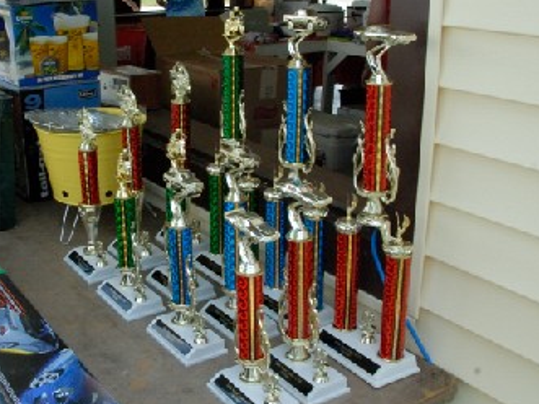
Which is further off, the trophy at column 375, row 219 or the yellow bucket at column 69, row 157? the yellow bucket
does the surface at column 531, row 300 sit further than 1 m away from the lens yes
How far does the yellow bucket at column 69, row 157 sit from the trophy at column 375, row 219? 0.70 m
